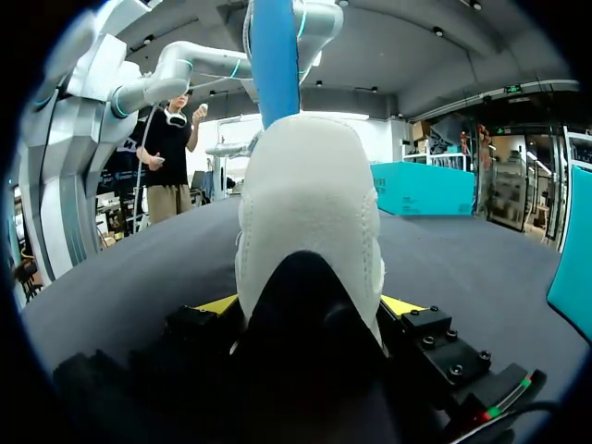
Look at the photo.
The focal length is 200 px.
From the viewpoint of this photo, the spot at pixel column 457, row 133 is 2300mm away.
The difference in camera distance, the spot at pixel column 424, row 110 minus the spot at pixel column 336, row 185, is 3477mm.
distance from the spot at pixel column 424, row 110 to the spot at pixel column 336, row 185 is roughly 5302mm
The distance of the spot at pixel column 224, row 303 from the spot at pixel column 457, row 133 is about 3729mm.
